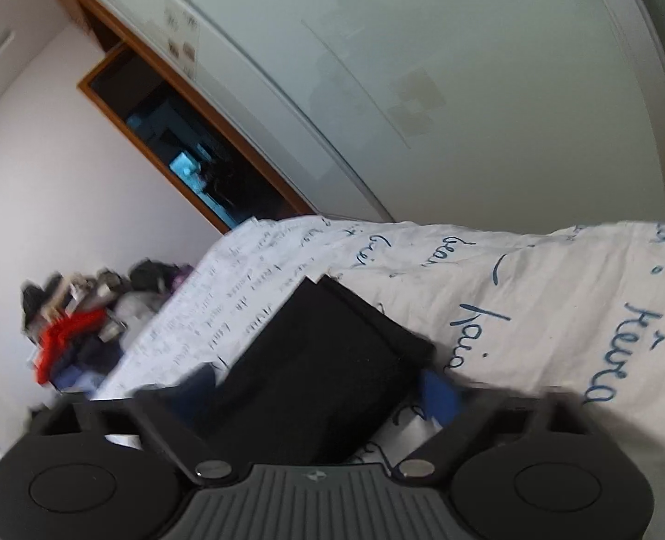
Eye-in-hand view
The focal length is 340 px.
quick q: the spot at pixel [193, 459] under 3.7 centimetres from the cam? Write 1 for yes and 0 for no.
0
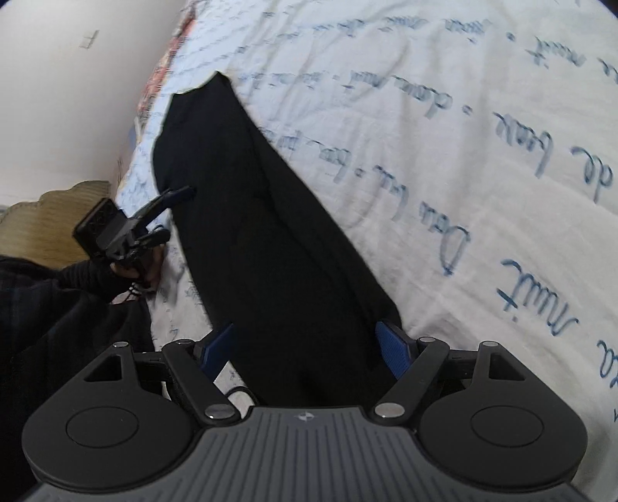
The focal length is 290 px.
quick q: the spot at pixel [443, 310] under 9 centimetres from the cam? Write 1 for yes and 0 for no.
0
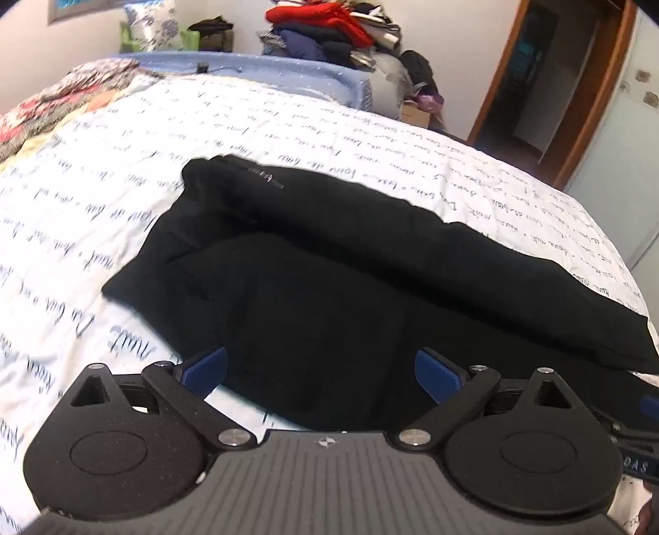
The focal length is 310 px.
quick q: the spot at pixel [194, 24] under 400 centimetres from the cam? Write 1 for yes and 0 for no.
1
